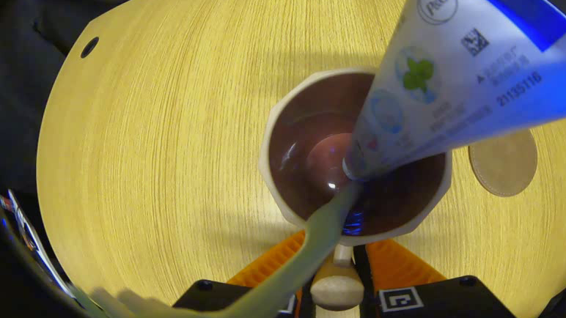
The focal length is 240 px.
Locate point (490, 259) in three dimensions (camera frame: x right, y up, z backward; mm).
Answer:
(218, -144, -164)

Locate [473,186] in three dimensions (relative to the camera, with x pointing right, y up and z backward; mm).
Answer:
(193, -40, -183)

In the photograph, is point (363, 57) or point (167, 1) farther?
point (167, 1)

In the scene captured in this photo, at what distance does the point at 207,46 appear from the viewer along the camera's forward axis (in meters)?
0.274

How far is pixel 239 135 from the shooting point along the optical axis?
24.4 cm

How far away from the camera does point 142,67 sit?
0.966ft

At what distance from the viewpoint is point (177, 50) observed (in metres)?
0.284

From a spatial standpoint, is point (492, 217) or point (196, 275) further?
point (196, 275)

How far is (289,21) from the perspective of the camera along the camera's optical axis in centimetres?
25.7

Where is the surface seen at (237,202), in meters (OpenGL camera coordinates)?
(-0.048, -0.051, -0.234)

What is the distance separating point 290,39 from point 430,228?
0.949ft

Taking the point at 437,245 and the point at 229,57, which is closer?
the point at 437,245

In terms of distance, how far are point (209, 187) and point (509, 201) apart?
1.106 feet

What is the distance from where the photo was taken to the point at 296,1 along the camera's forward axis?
0.261 m

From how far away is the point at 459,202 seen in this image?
0.184m

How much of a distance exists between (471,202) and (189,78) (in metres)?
0.369

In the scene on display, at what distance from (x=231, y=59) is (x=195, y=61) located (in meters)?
0.056

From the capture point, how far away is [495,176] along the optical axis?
17.8 centimetres

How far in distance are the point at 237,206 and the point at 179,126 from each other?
4.95 inches

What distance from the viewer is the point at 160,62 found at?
0.944 ft

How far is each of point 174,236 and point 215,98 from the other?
0.617ft
